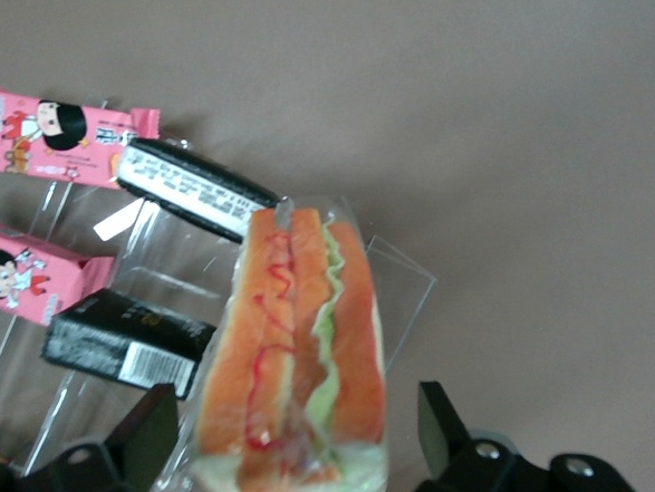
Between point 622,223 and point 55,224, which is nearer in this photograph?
point 55,224

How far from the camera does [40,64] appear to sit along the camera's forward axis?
321mm

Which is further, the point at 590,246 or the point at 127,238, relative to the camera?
the point at 590,246

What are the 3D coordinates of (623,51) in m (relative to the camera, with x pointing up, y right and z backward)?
(0.159, 0.242, -0.345)

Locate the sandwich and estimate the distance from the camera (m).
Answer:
(297,363), 0.121 m

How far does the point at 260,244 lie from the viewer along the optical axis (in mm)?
170

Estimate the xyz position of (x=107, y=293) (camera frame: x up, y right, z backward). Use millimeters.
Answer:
(-27, -124, -242)

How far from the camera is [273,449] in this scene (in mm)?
104

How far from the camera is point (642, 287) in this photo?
377 millimetres

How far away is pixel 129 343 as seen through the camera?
0.21 metres

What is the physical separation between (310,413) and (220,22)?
313mm

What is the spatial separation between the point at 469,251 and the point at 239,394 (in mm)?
290

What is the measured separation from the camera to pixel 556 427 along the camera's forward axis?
391 mm

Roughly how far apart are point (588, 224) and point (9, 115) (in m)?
0.44

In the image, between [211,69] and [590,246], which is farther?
[590,246]

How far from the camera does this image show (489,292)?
369 mm

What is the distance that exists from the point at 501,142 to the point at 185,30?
10.42 inches

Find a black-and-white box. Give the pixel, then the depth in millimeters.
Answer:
(196,190), 201 millimeters

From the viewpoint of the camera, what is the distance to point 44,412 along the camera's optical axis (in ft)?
1.18
